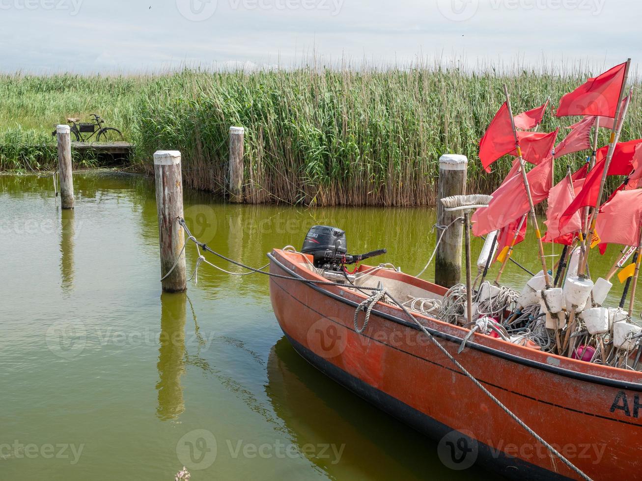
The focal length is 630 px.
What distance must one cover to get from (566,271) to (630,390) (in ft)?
5.44

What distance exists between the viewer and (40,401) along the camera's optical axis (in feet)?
15.2

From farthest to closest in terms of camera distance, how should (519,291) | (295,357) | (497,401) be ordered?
(519,291) > (295,357) > (497,401)

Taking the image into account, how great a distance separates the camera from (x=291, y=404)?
4832 millimetres

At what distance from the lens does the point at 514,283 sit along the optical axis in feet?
25.0

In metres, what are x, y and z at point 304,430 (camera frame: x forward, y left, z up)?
(4.46, 0.11, -1.35)

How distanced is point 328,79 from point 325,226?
6.98 m

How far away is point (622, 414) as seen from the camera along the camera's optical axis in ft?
10.7

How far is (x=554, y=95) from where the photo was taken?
1211cm

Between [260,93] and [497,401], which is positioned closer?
[497,401]

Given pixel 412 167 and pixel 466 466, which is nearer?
pixel 466 466

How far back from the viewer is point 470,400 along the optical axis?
387 cm

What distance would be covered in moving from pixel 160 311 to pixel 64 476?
2.75 metres

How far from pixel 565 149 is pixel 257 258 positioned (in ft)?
16.0

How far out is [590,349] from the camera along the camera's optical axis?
12.6ft

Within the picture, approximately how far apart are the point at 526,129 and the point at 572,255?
993mm

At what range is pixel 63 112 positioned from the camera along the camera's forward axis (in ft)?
68.4

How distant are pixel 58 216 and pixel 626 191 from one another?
923cm

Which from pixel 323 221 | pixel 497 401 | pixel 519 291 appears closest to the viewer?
pixel 497 401

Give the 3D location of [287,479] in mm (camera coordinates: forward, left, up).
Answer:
(3902, 210, -1481)

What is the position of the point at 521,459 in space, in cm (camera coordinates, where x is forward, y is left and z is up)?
(372, -118, -130)

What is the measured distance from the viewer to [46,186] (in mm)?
13555

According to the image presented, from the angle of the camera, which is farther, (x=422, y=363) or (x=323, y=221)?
(x=323, y=221)
